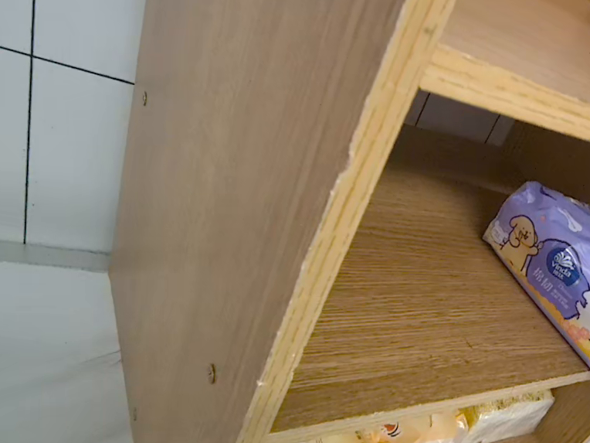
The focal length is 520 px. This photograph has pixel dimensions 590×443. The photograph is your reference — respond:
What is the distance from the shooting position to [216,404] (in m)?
0.225

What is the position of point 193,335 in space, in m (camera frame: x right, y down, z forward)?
(-0.041, 0.048, 0.259)

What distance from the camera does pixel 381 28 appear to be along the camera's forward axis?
0.403 ft

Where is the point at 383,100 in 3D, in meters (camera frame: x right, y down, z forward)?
(0.022, -0.027, 0.128)

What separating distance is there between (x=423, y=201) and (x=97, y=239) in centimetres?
27.5

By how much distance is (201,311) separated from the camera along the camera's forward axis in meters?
0.248

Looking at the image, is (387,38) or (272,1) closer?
(387,38)

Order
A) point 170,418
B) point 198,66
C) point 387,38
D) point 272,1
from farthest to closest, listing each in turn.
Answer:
1. point 170,418
2. point 198,66
3. point 272,1
4. point 387,38

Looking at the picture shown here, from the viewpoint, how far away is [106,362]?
0.418 m

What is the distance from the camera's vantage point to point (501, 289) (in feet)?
1.054

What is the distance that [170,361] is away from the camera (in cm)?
29.4

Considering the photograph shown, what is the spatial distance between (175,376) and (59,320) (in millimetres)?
180

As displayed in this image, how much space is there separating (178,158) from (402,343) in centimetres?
13.6

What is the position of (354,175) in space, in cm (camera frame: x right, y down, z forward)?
(1.6, -1.1, 14.0)

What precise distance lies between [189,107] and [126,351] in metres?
0.197

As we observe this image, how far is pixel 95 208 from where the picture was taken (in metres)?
0.491

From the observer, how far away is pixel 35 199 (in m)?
0.483

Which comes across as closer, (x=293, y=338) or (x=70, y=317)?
(x=293, y=338)

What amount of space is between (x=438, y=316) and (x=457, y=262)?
0.191ft

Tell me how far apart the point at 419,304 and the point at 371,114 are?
18.0 cm

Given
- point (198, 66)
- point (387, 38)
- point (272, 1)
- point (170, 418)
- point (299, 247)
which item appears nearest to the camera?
point (387, 38)

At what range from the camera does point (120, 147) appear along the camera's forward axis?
1.520 feet
